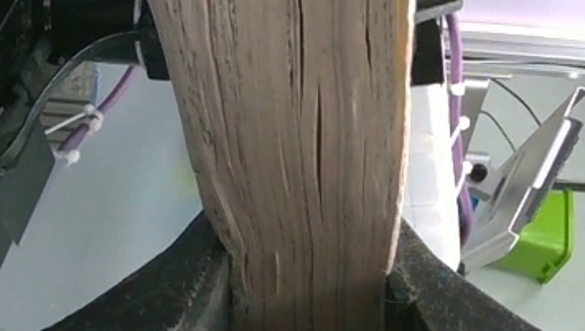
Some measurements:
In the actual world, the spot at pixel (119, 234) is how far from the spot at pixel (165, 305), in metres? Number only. 0.530
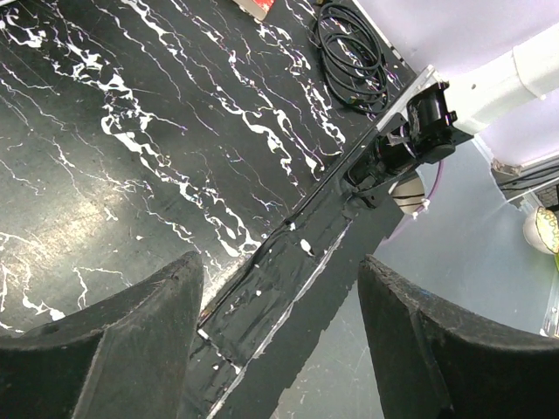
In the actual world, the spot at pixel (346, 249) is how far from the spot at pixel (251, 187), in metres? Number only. 0.156
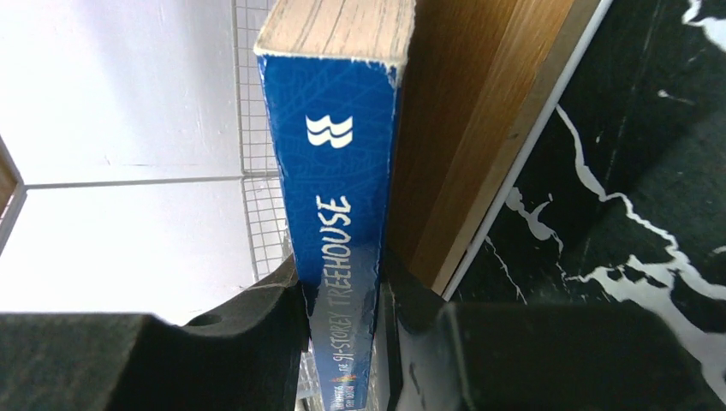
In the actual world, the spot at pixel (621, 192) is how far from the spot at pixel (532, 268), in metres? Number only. 0.042
